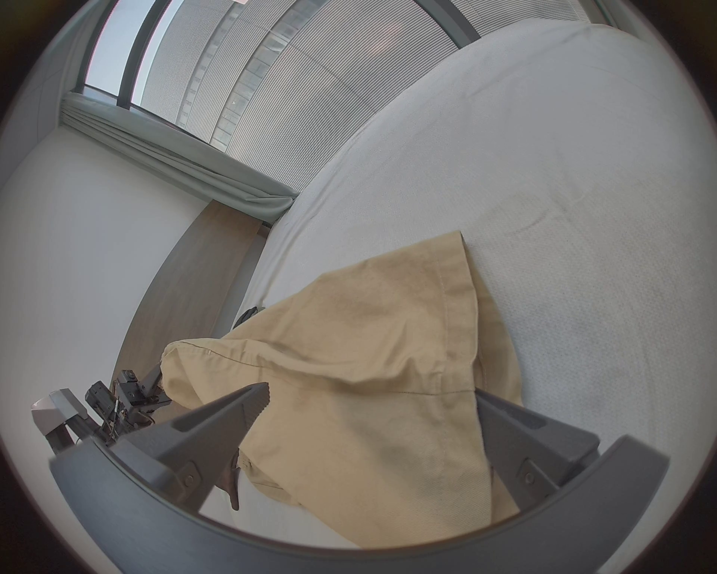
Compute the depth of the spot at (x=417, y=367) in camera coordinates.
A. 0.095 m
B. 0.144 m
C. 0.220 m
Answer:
A.
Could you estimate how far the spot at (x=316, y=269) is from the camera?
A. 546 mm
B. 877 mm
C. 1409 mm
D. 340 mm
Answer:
D.
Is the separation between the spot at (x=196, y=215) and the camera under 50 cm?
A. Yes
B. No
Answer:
B.
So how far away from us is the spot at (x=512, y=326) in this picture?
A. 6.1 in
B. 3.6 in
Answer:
B.
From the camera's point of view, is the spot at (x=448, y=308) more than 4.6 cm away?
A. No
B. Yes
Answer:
B.
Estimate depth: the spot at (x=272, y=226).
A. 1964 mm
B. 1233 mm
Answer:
B.
